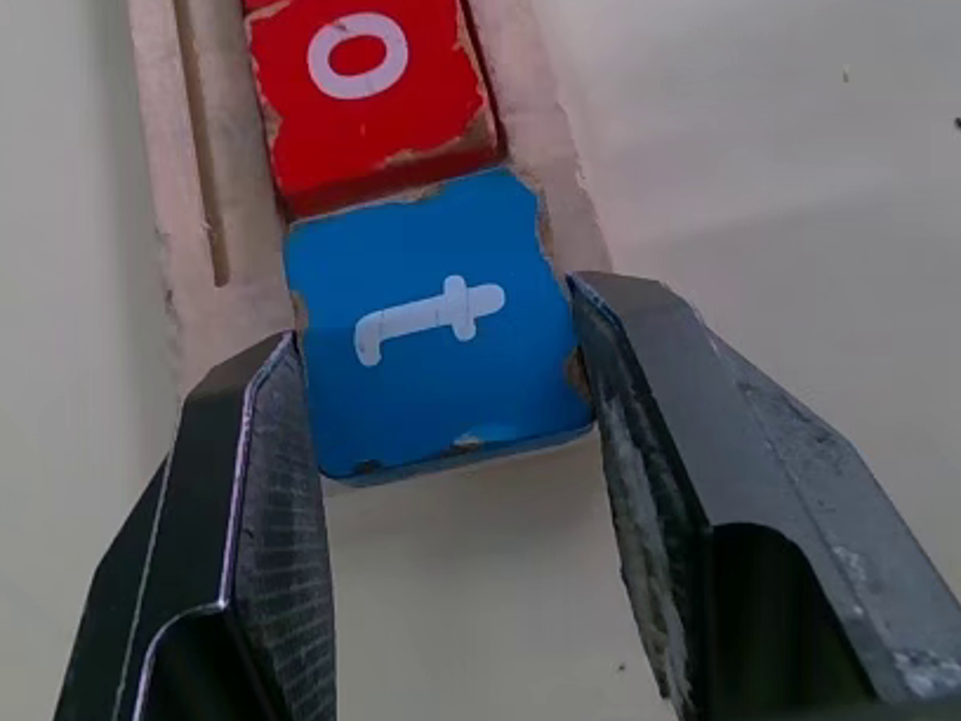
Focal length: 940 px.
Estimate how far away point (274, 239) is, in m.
0.13
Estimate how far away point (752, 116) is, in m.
0.13
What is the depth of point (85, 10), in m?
0.15
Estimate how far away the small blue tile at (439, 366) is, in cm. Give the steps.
Physical size ~ 3.0 cm
Endpoints: (401, 201), (461, 456)
Size in pixels = sqrt((461 - 401)**2 + (456 - 201)**2) = 262 px
Depth = focal length * physical size / size in pixels = 940 * 3.0 / 262 = 10.8 cm
